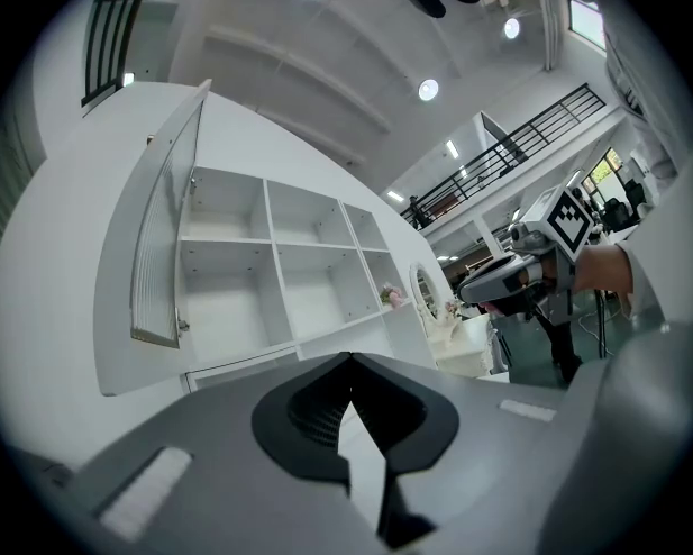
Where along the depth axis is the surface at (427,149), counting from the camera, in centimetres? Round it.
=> 392
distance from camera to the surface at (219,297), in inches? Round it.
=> 21
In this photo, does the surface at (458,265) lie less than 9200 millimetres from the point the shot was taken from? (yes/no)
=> Yes
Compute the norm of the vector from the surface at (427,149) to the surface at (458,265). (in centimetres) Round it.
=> 491
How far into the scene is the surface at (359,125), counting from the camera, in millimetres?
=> 3719
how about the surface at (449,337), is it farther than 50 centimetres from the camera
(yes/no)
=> Yes
